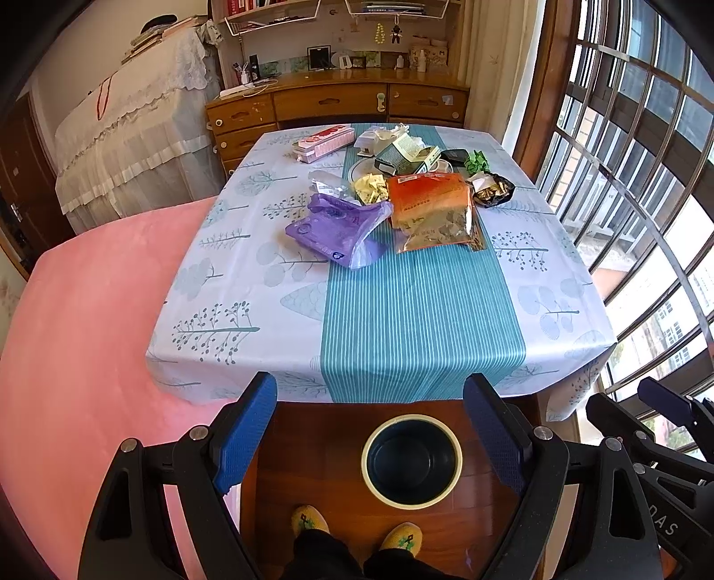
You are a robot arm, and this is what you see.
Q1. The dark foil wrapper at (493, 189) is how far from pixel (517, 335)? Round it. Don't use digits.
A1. Twenty-five centimetres.

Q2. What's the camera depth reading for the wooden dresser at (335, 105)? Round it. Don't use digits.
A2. Ninety-three centimetres.

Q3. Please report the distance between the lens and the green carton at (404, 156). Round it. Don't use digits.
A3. Forty-four centimetres.

